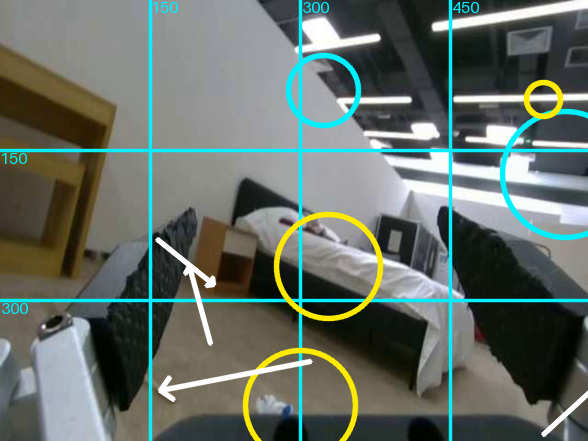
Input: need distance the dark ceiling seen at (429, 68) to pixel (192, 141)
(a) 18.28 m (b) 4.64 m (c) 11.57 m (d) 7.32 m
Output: (b) 4.64 m
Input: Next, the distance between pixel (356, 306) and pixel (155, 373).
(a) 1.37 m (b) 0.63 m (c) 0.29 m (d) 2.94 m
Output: (a) 1.37 m
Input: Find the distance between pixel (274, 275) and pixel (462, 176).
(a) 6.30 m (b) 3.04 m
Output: (a) 6.30 m
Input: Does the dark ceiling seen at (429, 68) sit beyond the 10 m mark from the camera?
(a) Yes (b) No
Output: (b) No
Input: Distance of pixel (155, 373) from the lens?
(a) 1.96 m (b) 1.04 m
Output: (b) 1.04 m
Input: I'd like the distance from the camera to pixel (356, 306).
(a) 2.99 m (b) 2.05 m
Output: (b) 2.05 m
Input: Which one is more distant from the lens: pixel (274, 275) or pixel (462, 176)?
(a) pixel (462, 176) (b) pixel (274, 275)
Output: (a) pixel (462, 176)
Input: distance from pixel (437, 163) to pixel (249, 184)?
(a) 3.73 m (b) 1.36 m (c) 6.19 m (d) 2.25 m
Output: (c) 6.19 m
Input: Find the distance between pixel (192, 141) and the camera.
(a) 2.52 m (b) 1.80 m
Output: (a) 2.52 m
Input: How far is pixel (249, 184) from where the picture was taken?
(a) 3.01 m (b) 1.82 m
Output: (a) 3.01 m
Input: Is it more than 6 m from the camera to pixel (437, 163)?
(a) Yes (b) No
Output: (a) Yes
